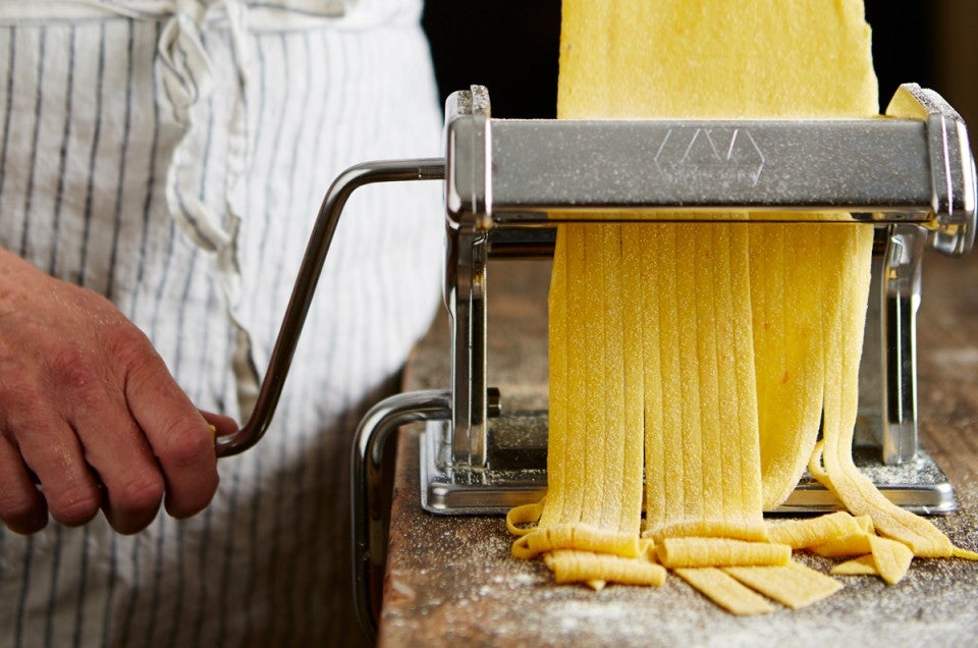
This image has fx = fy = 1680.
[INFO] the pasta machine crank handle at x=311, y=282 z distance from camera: 27.5 in
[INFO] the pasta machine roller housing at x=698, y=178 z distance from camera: 24.7 in
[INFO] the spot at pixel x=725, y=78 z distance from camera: 26.3 in
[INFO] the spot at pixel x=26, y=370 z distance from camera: 28.0 in
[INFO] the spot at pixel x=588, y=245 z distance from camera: 26.6 in
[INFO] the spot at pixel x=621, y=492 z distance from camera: 26.4 in
